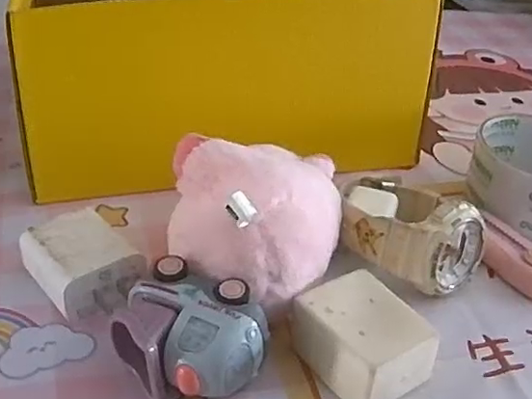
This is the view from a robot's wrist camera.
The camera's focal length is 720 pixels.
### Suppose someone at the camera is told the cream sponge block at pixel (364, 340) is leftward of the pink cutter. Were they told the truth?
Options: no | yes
yes

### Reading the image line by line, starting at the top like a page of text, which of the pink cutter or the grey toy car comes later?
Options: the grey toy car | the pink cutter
the grey toy car

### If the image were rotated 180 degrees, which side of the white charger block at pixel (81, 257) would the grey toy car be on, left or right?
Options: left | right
left

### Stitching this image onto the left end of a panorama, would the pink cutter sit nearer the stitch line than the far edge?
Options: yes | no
yes

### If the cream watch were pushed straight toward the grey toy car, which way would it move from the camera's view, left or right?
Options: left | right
left

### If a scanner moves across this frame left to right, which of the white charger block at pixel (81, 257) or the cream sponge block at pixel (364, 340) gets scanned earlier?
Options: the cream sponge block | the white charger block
the white charger block

